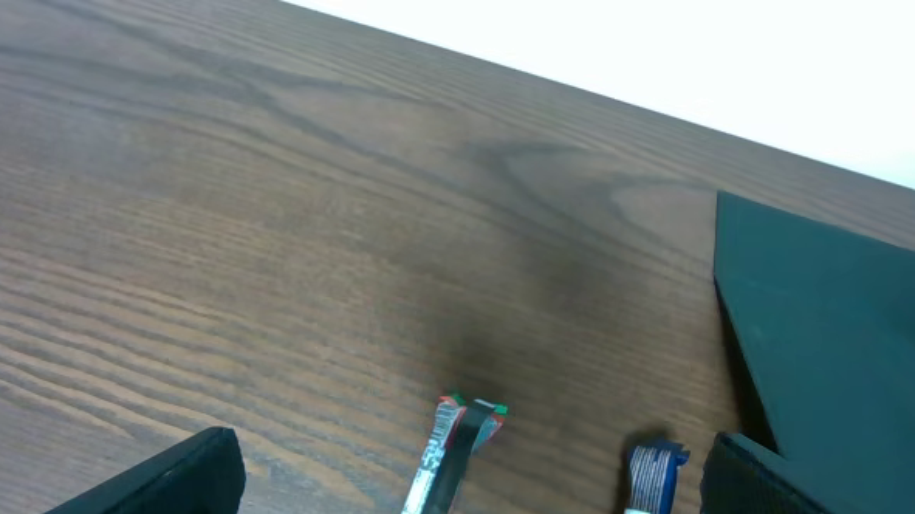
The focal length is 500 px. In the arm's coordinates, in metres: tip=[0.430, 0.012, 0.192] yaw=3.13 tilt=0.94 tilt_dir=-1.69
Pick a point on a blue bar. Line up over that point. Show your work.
Blue bar: pixel (647, 503)
Going straight down, the gripper lands at: (412, 504)
Offset right in the image: about 0.121 m
Offset up in the image: about 0.001 m
Image right, in the arm's axes = (cos(yaw), sin(yaw)) = (cos(3.13), sin(3.13)) = (-1.000, 0.012)
Image up, in the arm's axes = (-sin(yaw), cos(yaw)) = (-0.012, -1.000)
Move = offset right * image right + offset up * image up = 0.121 * (-1.000, 0.012) + 0.001 * (-0.012, -1.000) = (-0.121, 0.000) m
Target = tip + move = (0.430, 0.012) + (-0.121, 0.000) = (0.309, 0.012) m
Distance to move = sqrt((-0.121)^2 + 0.000^2) = 0.121 m
Already lined up (within 0.02 m)? 0.121 >= 0.02, so no
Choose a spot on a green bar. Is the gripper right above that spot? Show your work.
Green bar: pixel (440, 483)
Going straight down, the gripper lands at: (412, 504)
Offset right in the image: about 0.013 m
Offset up in the image: about 0.009 m
Image right, in the arm's axes = (cos(yaw), sin(yaw)) = (cos(3.13), sin(3.13)) = (-1.000, 0.012)
Image up, in the arm's axes = (-sin(yaw), cos(yaw)) = (-0.012, -1.000)
Move = offset right * image right + offset up * image up = 0.013 * (-1.000, 0.012) + 0.009 * (-0.012, -1.000) = (-0.013, -0.009) m
Target = tip + move = (0.430, 0.012) + (-0.013, -0.009) = (0.417, 0.003) m
Distance to move = sqrt((-0.013)^2 + (-0.009)^2) = 0.016 m
Lined up (within 0.02 m)? 0.016 < 0.02, so yes
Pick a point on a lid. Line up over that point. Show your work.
Lid: pixel (855, 341)
Going straight down, the gripper lands at: (412, 504)
Offset right in the image: about 0.301 m
Offset up in the image: about 0.108 m
Image right, in the arm's axes = (cos(yaw), sin(yaw)) = (cos(3.13), sin(3.13)) = (-1.000, 0.012)
Image up, in the arm's axes = (-sin(yaw), cos(yaw)) = (-0.012, -1.000)
Move = offset right * image right + offset up * image up = 0.301 * (-1.000, 0.012) + 0.108 * (-0.012, -1.000) = (-0.302, -0.104) m
Target = tip + move = (0.430, 0.012) + (-0.302, -0.104) = (0.128, -0.092) m
Distance to move = sqrt((-0.302)^2 + (-0.104)^2) = 0.319 m
Already lined up (within 0.02 m)? 0.319 >= 0.02, so no
